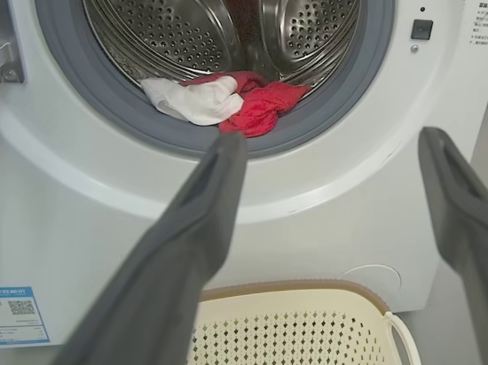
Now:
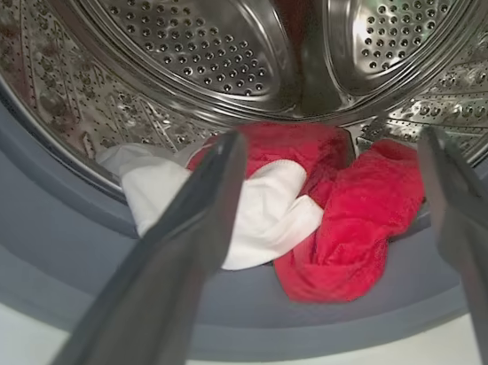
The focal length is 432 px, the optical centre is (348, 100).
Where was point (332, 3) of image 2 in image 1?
[265, 9]
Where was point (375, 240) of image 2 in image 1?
[269, 109]
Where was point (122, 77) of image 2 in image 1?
[123, 53]
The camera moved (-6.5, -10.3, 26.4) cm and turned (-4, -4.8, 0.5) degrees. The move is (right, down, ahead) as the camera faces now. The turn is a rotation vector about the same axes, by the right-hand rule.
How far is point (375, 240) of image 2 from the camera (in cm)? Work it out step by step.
In image 1: (269, 109)
Lens distortion: small
With the camera's turn undone = (269, 109) rotated by (4, 4.8, -0.5) degrees = (306, 79)
Disparity in y = 79 - 240 = -161 px
Pixels from centre = 79 - 100 = -21 px
Depth = (focal length × move down - pixels from centre × move ahead) / disparity = (432 × (-10.3) - (-21) × 26.4) / (-161) = (-4449.6 - (-554.4)) / (-161) = -3895.2 / (-161) = 24.2 cm
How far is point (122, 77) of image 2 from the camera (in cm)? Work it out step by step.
In image 1: (123, 53)
Lens distortion: small
With the camera's turn undone = (123, 53) rotated by (4, 4.8, -0.5) degrees = (165, 26)
Disparity in y = 26 - 77 = -51 px
Pixels from centre = 26 - 100 = -74 px
Depth = (focal length × move down - pixels from centre × move ahead) / disparity = (432 × (-10.3) - (-74) × 26.4) / (-51) = (-4449.6 - (-1953.6)) / (-51) = -2496 / (-51) = 48.9 cm
